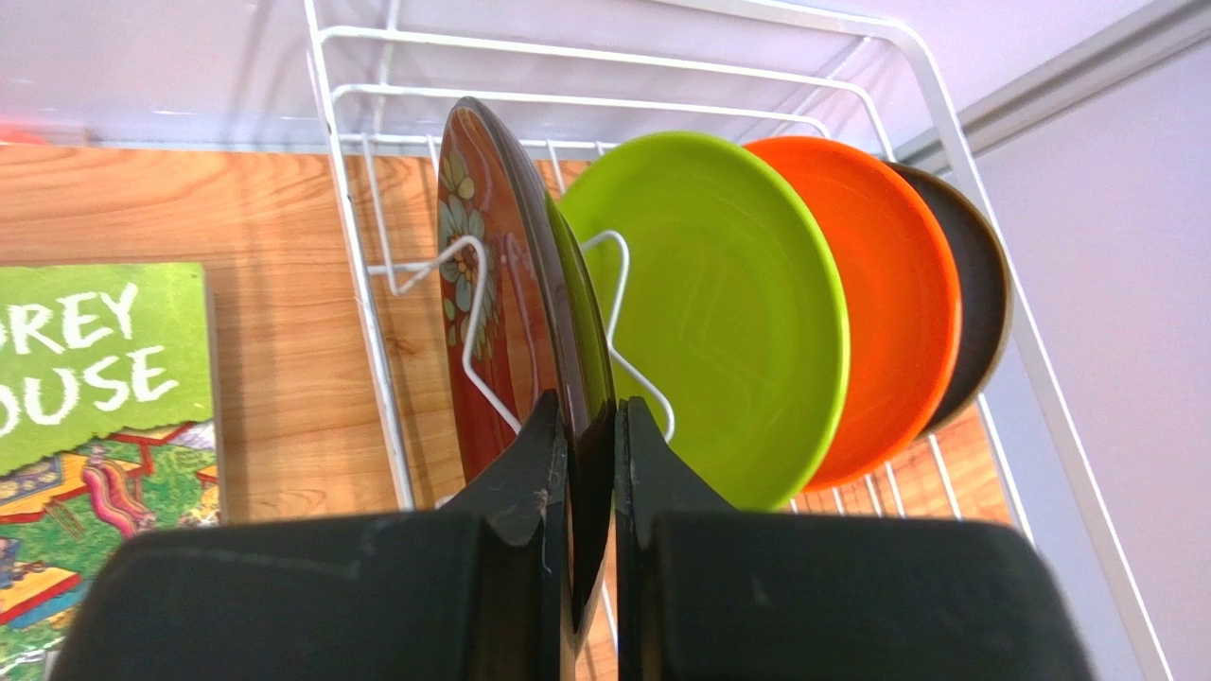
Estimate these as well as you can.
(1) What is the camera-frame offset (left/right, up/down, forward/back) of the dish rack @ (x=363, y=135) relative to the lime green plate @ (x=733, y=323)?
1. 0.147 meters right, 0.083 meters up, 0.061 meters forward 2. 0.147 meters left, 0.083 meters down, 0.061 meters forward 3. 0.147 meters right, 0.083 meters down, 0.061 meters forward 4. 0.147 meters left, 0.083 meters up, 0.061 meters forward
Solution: 4. 0.147 meters left, 0.083 meters up, 0.061 meters forward
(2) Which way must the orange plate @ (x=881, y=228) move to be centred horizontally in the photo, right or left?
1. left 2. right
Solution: 1. left
